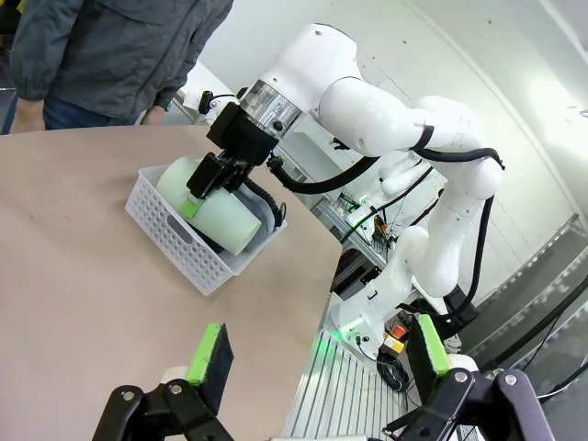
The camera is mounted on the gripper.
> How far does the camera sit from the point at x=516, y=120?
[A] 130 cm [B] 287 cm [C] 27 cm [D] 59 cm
B
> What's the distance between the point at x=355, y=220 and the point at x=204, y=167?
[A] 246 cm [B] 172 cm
B
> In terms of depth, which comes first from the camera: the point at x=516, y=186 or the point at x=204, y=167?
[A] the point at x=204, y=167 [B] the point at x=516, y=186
A
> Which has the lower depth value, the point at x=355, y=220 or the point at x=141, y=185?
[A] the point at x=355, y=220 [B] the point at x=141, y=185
B
